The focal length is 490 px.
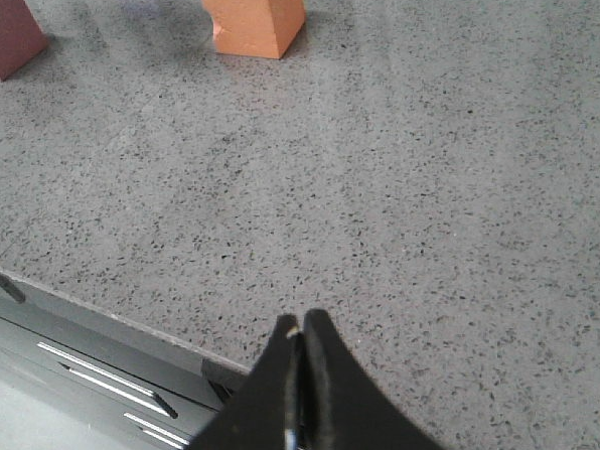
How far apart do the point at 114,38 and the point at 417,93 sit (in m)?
0.290

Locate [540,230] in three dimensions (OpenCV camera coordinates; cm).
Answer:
(12.9, 0.3, 26.9)

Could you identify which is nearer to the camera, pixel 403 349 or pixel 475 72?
pixel 403 349

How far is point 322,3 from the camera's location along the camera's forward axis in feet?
1.495

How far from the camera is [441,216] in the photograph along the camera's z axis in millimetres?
284

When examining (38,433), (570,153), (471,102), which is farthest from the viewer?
(38,433)

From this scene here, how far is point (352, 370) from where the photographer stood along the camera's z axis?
86mm

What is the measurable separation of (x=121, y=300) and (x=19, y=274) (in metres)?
0.072

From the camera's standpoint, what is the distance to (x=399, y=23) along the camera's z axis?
1.369 feet

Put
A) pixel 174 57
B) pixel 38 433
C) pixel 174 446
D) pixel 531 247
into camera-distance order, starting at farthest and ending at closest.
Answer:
pixel 38 433, pixel 174 446, pixel 174 57, pixel 531 247

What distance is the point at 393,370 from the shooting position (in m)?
0.232

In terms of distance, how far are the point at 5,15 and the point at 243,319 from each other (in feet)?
1.174

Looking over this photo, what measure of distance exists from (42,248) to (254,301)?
0.474 ft

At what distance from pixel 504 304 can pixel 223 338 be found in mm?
141

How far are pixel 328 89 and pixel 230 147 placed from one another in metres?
0.090

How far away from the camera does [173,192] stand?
32.6 cm

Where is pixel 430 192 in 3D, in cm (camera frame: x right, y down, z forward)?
(7.8, -1.9, 29.6)

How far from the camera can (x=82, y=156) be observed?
1.186ft

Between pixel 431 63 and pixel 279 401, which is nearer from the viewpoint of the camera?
pixel 279 401

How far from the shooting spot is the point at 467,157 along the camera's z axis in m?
0.310

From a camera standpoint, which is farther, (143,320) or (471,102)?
(471,102)

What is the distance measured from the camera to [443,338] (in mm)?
238

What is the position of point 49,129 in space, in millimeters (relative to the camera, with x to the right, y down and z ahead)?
(-194, -74, 387)
